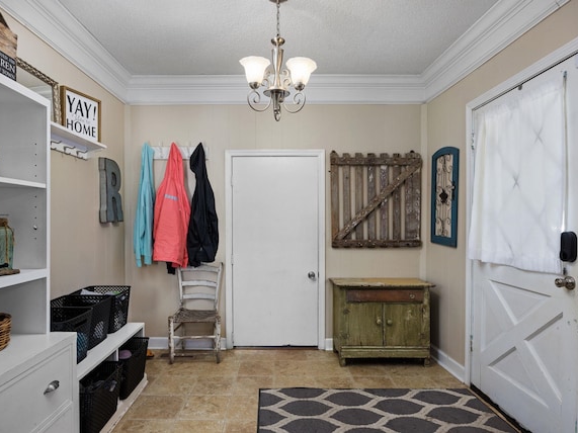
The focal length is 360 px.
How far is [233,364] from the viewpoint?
10.5ft

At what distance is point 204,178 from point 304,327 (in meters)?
1.74

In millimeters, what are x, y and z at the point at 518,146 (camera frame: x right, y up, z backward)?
(1393, 427, -2249)

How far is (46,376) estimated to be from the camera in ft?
4.88

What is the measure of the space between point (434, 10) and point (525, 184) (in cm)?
125

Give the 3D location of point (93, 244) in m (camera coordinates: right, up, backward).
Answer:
(-1.55, -0.22, -2.84)

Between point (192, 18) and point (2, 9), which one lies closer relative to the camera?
point (2, 9)

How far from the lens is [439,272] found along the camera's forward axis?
3319 mm

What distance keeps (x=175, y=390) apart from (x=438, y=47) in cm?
334

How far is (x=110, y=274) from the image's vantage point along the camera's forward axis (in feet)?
10.4

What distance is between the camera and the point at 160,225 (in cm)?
330

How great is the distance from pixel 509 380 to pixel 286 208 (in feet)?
7.16

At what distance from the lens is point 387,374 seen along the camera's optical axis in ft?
10.0

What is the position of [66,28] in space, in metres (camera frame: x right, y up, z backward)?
(-1.49, 1.25, -2.39)

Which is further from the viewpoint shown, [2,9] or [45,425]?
[2,9]

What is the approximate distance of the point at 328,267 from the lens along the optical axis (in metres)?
3.58

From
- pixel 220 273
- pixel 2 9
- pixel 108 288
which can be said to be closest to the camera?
pixel 2 9

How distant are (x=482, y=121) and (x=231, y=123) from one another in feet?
7.09

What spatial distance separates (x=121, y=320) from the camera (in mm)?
2582

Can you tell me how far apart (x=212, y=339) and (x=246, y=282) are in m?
0.61

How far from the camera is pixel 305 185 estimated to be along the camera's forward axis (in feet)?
11.7

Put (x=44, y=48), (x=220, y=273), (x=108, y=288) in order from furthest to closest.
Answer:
(x=220, y=273) > (x=108, y=288) > (x=44, y=48)

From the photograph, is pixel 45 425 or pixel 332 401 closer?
pixel 45 425
